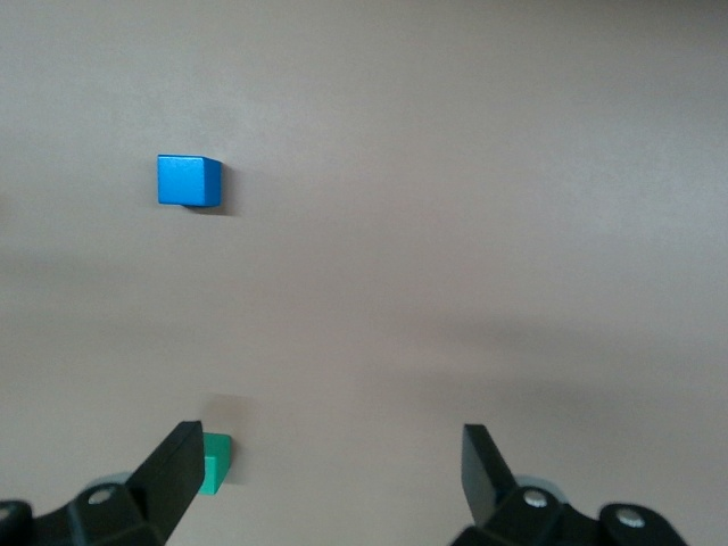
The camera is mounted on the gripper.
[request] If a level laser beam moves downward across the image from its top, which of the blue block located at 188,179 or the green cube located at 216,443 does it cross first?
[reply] the blue block
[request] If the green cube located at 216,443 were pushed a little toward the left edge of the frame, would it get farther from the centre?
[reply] yes
